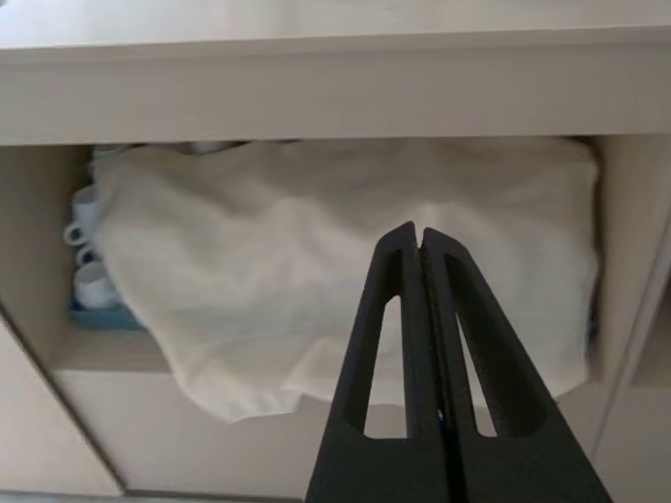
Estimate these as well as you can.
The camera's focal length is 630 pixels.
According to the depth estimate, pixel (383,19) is 567 mm from the camera.
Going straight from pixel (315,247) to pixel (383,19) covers 350 mm.
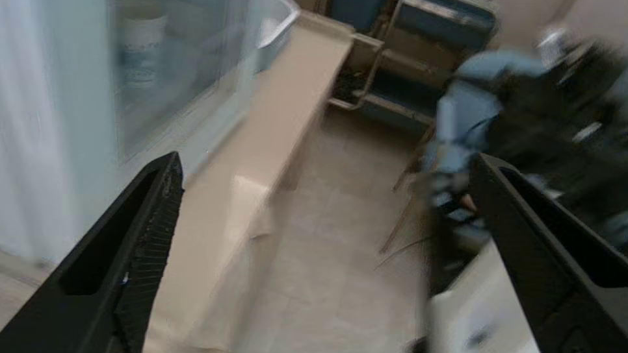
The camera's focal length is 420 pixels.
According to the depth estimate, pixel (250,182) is 584 mm from the camera.
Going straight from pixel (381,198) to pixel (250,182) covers 1763 mm.
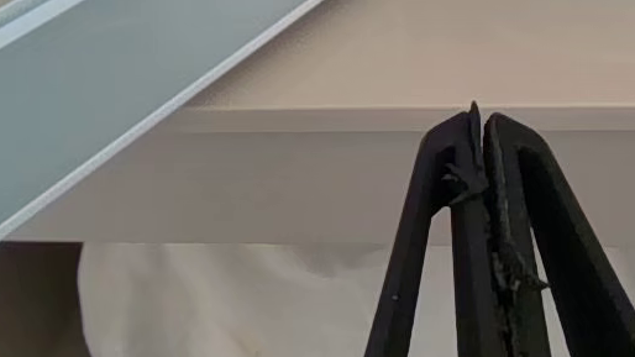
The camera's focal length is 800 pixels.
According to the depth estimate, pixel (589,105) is 345 mm from the camera.
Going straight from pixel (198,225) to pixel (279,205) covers 51 mm.
